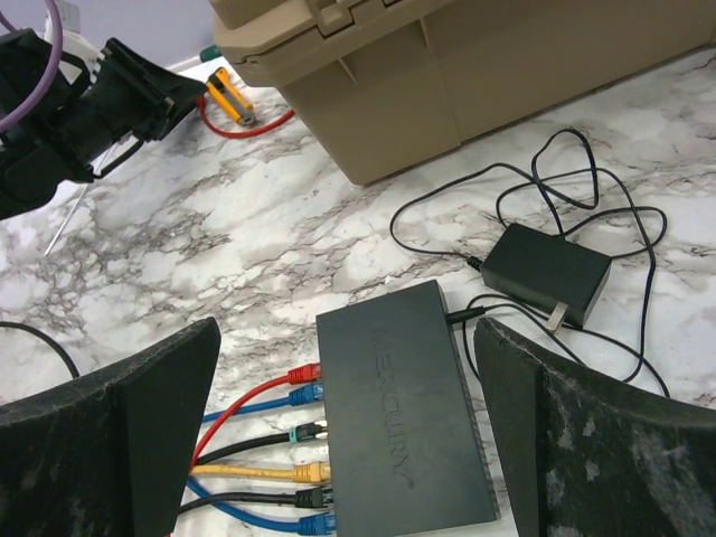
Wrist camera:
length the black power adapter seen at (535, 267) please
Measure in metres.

around 0.072 metres

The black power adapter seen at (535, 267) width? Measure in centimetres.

My estimate is 5.0 centimetres.

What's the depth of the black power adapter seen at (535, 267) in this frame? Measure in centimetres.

The black power adapter seen at (535, 267) sits about 29.1 centimetres away.

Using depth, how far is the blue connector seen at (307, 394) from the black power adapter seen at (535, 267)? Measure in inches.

Around 7.4 inches.

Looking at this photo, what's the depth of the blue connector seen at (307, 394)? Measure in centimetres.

Its depth is about 33.1 centimetres.

